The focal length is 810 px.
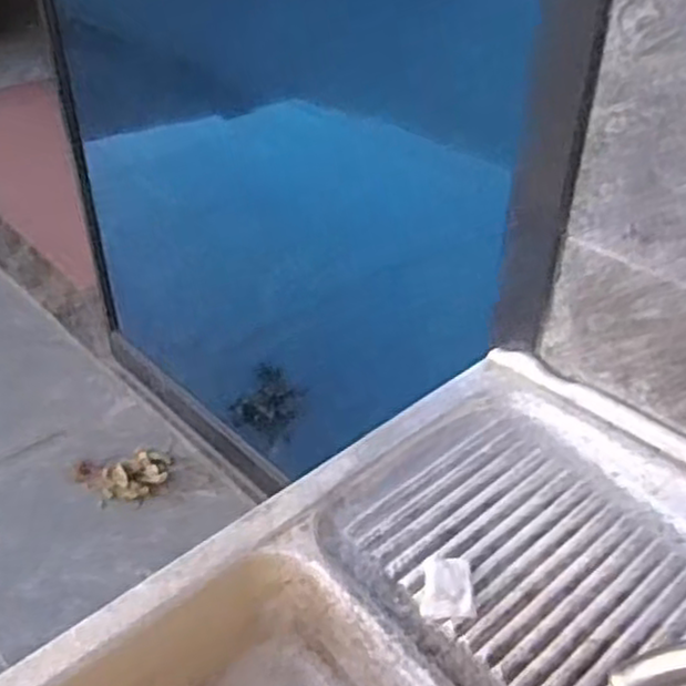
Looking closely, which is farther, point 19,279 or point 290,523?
point 19,279

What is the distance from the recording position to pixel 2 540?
160.5cm

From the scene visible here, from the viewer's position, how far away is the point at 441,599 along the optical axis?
2.387 feet

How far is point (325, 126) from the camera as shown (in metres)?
2.624

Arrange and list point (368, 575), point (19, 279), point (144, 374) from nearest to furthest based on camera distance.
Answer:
1. point (368, 575)
2. point (144, 374)
3. point (19, 279)

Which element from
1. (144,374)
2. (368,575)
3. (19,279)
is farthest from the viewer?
(19,279)

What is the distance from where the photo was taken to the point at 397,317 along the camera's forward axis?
7.013ft

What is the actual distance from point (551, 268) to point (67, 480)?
1.241m

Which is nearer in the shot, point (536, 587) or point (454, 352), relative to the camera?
point (536, 587)

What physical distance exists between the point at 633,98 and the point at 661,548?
427 mm

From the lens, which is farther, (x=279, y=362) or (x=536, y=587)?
(x=279, y=362)

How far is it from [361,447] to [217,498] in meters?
0.886

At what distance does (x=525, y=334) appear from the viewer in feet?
3.091

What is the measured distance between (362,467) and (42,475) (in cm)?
115.1

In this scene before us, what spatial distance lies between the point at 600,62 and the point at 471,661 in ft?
1.784

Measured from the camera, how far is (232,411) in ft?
6.188

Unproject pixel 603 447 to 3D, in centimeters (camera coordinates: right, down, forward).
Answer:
(27.4, 11.3, 87.2)

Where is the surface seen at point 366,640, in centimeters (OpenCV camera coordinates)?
(2.0, 26.8, 71.4)

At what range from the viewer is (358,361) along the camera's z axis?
2092mm

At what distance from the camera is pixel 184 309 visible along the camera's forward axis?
199.5cm

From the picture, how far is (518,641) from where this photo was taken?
714 mm

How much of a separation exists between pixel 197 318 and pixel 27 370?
0.459 m

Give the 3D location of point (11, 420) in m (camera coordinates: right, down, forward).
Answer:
(-0.793, 0.188, 1.888)
